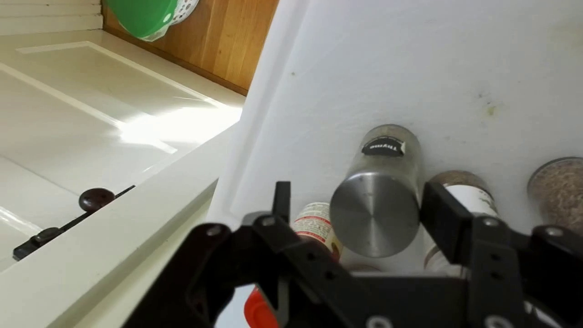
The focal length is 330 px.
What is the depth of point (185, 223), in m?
0.542
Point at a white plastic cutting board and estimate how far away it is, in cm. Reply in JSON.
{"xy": [456, 69], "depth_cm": 21.2}
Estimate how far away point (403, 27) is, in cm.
21.2
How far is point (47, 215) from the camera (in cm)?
62.7
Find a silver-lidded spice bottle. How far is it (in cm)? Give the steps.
Location: (377, 194)
Edges: (338, 186), (419, 194)
Size in the image = sqrt((419 - 338)^2 + (194 - 186)^2) = 81 px
True size ≈ 3.8 cm
Depth = focal length * true size / size in the image = 330 * 3.8 / 81 = 15.5 cm
